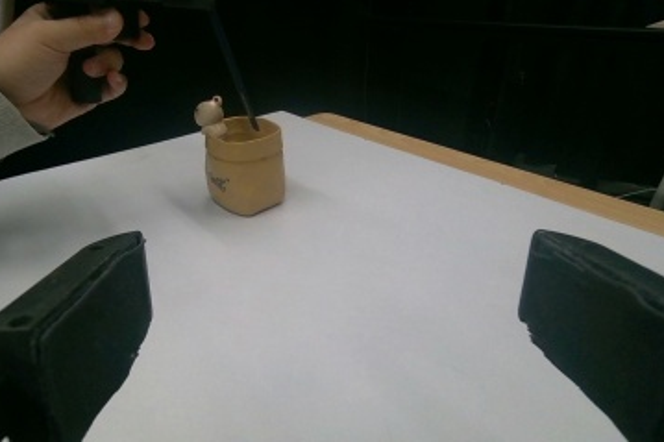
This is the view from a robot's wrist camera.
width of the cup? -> Looks like 7.5 centimeters.
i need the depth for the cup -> The depth is 36.1 centimeters.
